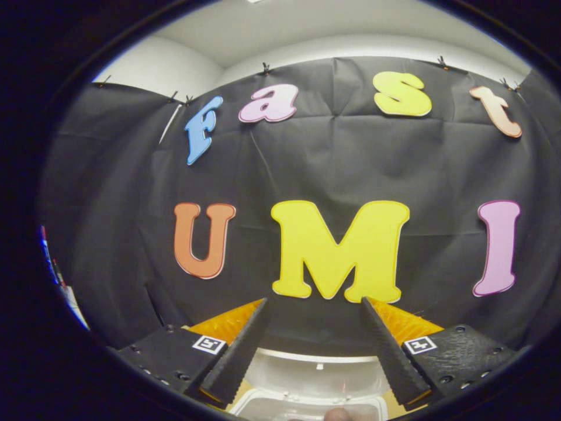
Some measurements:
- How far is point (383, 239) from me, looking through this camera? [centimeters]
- The camera is 38.7 cm from point (383, 239).
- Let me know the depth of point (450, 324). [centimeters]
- The depth is 24.9 cm.
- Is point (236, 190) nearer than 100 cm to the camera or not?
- Yes
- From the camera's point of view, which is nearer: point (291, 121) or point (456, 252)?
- The closer one is point (456, 252).
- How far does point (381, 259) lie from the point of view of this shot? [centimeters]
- I'd estimate 38.3 cm.
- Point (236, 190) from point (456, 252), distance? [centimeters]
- roughly 66.2 cm
